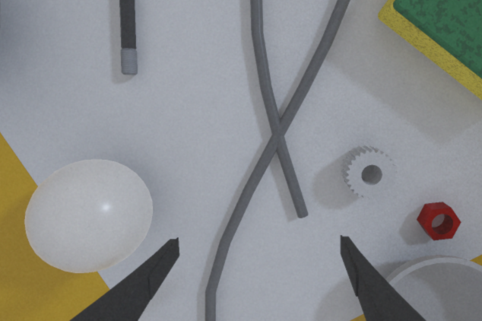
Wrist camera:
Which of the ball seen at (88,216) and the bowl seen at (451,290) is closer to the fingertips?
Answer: The ball is the nearer one.
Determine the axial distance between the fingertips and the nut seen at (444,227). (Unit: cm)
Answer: Something like 6.9 cm.
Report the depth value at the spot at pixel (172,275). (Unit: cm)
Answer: Roughly 20.4 cm.
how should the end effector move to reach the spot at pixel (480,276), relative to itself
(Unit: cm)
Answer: Looks like 12.2 cm right, 4.5 cm down and 5.5 cm forward.
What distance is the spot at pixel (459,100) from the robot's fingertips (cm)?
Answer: Around 14.4 cm to the spot at pixel (459,100).
